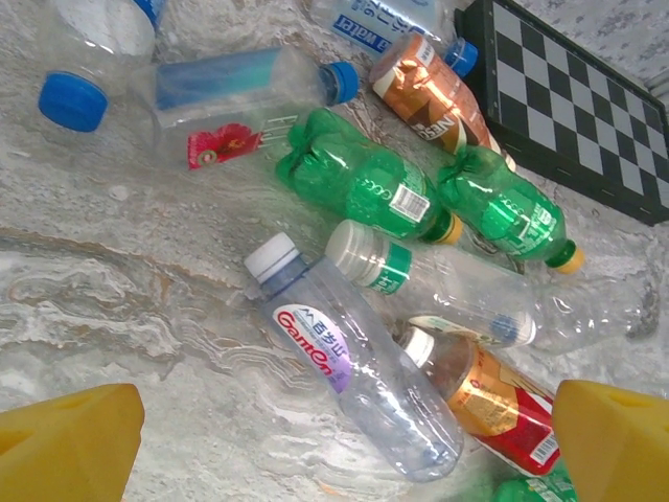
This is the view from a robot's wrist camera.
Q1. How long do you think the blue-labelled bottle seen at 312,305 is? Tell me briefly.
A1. Around 18.1cm, longest side.

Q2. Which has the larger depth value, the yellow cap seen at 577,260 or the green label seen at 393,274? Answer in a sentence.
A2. It's the yellow cap.

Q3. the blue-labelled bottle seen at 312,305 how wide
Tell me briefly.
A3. Maybe 4.9cm.

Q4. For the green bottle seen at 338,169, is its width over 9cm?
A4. no

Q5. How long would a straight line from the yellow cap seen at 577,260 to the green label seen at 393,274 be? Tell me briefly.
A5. 21.5cm

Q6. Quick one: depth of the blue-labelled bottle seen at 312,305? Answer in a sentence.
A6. That's 23.6cm.

